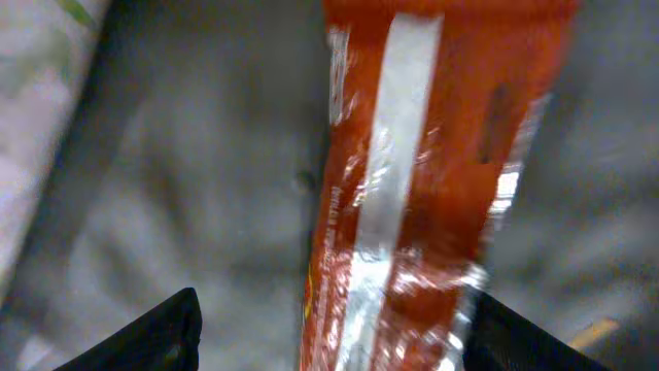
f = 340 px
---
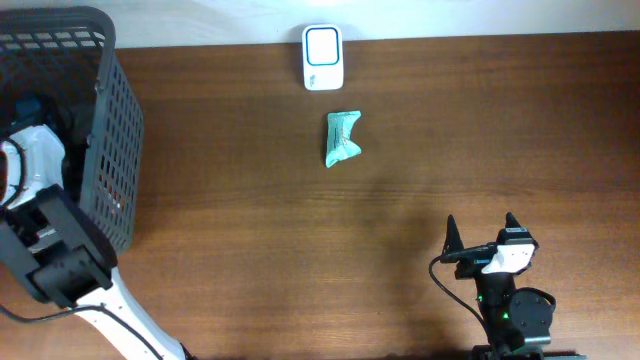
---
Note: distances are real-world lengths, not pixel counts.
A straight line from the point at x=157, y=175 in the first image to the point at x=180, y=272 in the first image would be 0.031m long.
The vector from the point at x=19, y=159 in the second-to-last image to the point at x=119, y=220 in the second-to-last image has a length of 0.028m.
